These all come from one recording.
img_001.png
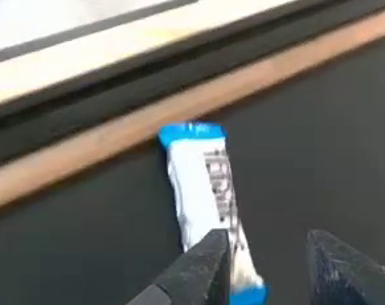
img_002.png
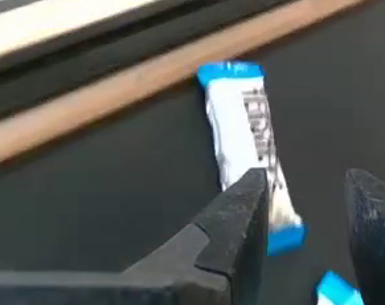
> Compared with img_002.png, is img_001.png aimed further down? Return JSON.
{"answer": "no"}
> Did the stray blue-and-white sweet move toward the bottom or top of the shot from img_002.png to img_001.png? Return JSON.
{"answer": "bottom"}
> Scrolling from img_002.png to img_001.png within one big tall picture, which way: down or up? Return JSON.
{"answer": "up"}
